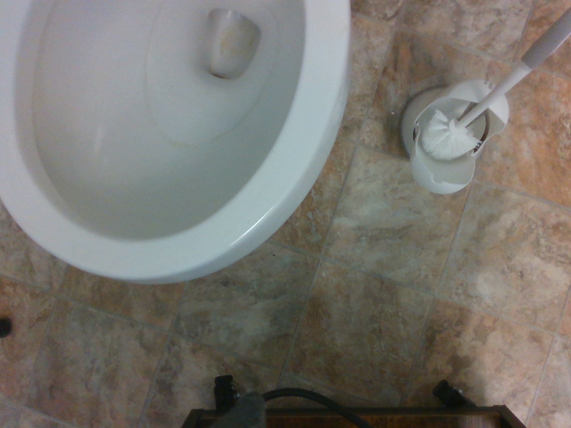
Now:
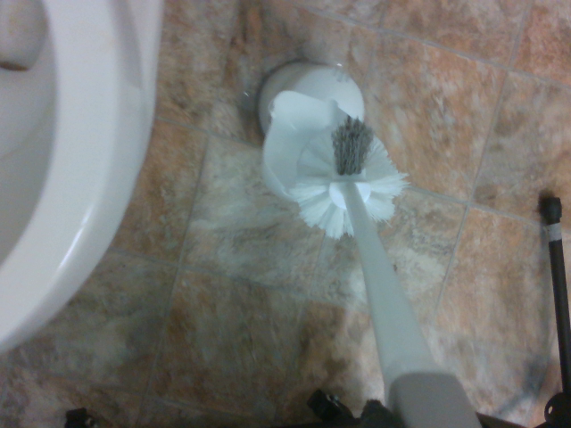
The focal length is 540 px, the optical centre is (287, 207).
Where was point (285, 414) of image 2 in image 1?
[408, 406]
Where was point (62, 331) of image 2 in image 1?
[218, 304]
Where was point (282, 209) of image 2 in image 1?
[415, 213]
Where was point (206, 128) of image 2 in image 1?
[354, 139]
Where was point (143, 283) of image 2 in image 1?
[289, 269]
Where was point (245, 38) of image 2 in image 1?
[396, 68]
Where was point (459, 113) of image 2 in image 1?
out of view
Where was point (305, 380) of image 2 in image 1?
[429, 376]
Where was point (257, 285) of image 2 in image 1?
[388, 281]
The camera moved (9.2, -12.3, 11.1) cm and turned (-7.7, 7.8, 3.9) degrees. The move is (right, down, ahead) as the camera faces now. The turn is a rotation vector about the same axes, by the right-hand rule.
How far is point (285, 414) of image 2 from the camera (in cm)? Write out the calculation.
Match in image 1: (408, 406)
Lens distortion: small
Without the rotation = (408, 406) rotated by (7.7, -7.8, -3.9) degrees = (340, 318)
Parallax in y = 318 − 414 = -96 px
Pixels from centre = 318 − 207 = 111 px
Depth = (focal length × move down − pixels from centre × move ahead) / parallax = (540 × (-12.3) − 111 × 11.1) / (-96) = (-6642 − 1232.1) / (-96) = -7874.1 / (-96) = 82.0 cm
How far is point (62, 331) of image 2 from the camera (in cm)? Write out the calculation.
Match in image 1: (218, 304)
Lens distortion: small
Without the rotation = (218, 304) rotated by (7.7, -7.8, -3.9) degrees = (148, 239)
Parallax in y = 239 − 331 = -92 px
Pixels from centre = 239 − 207 = 32 px
Depth = (focal length × move down − pixels from centre × move ahead) / parallax = (540 × (-12.3) − 32 × 11.1) / (-92) = (-6642 − 355.2) / (-92) = -6997.2 / (-92) = 76.1 cm
